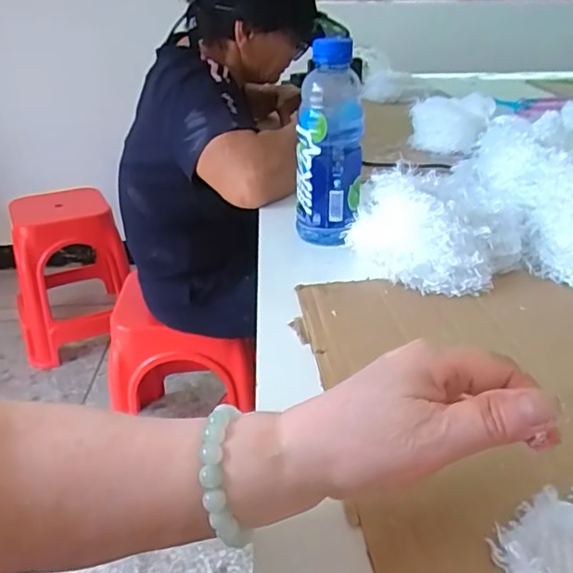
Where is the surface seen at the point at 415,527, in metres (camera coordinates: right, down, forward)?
(0.069, 0.128, 0.295)

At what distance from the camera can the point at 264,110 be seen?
1.20 m

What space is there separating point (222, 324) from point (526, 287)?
0.59 metres

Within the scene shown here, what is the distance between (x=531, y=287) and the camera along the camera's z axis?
535 millimetres

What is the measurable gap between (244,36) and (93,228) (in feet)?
3.47

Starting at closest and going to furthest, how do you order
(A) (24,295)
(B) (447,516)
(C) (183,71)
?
1. (B) (447,516)
2. (C) (183,71)
3. (A) (24,295)

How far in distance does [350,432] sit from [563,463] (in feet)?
0.58

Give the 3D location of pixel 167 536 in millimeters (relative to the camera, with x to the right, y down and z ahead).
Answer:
(-55, 115, 255)

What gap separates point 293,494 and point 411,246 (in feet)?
1.09

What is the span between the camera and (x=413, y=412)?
0.23 meters

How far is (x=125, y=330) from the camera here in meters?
1.15

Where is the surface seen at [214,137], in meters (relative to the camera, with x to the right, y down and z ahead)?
(-0.101, -0.208, 0.774)

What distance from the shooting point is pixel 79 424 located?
263 millimetres

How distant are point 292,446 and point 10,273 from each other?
8.539 ft

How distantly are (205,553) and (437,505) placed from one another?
3.314ft

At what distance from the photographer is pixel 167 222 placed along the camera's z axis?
36.74 inches

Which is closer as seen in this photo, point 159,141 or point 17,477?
point 17,477

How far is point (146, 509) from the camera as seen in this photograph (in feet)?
0.80

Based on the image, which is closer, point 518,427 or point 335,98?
point 518,427

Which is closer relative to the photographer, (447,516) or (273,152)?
(447,516)

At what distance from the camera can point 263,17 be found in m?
0.98

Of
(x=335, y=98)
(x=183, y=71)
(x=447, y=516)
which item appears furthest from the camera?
(x=183, y=71)

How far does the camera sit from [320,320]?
0.48m
